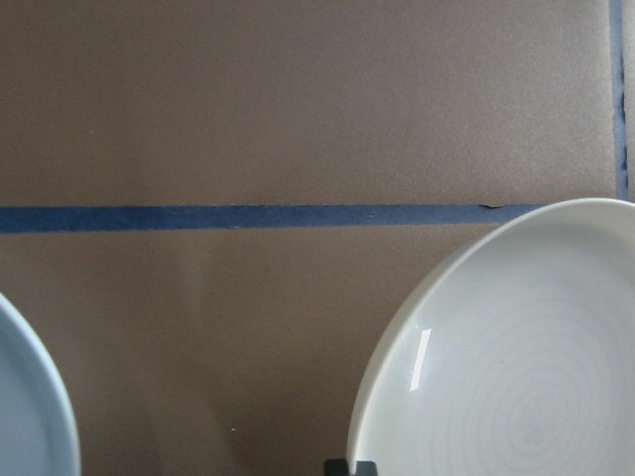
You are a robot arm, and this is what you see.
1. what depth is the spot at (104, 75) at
0.176 metres.
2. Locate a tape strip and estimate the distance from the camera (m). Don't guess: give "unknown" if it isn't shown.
(248, 215), 0.198 metres
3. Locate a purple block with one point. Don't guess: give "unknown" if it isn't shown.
unknown
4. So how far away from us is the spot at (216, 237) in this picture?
0.193 metres.
